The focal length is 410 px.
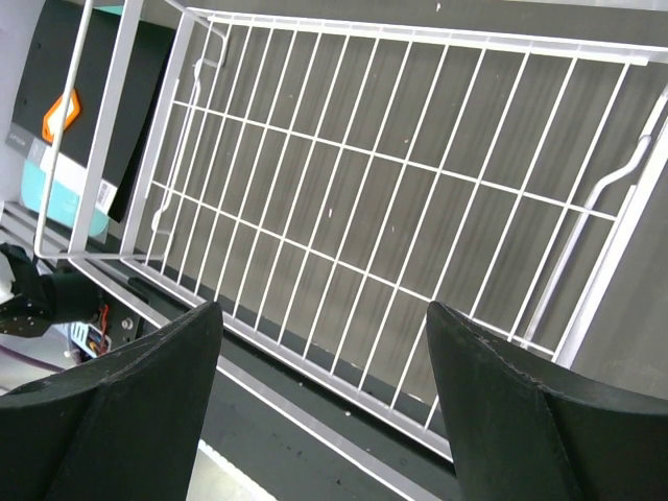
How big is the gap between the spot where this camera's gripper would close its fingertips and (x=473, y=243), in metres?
0.190

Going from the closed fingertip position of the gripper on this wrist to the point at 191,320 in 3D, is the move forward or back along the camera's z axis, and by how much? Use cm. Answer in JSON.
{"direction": "back", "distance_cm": 3.1}

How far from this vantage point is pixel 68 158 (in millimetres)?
563

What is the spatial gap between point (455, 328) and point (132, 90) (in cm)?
53.1

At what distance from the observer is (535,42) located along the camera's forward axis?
240 mm

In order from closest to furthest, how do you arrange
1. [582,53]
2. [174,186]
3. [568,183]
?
1. [582,53]
2. [568,183]
3. [174,186]

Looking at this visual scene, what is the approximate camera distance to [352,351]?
35.3cm

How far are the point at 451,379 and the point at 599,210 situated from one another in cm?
21.1

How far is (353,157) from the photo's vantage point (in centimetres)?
35.5

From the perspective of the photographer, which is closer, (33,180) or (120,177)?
(120,177)

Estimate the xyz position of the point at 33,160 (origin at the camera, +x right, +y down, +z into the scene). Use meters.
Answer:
(-0.448, -0.140, 0.603)

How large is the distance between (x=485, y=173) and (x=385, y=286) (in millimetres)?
117

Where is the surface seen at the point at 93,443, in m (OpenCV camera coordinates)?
(-0.040, 0.031, 0.067)

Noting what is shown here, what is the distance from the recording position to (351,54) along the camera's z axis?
35.8 cm

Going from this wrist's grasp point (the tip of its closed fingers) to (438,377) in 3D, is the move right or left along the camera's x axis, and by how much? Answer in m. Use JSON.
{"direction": "right", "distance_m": 0.038}

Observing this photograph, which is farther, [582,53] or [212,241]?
[212,241]

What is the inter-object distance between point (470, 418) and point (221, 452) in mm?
388

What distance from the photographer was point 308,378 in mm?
378

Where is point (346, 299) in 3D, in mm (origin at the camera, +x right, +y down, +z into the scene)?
(11, 39, 357)

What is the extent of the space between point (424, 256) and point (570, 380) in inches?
9.61

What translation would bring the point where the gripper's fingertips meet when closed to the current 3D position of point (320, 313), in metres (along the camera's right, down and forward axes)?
(-0.008, 0.034, 0.220)

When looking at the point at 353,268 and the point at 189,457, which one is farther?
the point at 353,268

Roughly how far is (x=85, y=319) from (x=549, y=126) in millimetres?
552

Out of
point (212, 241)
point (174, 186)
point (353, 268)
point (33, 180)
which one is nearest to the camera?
point (353, 268)

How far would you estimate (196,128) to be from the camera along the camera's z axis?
45.1 centimetres

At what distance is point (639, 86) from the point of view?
0.836 ft

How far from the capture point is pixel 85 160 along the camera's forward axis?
0.545m
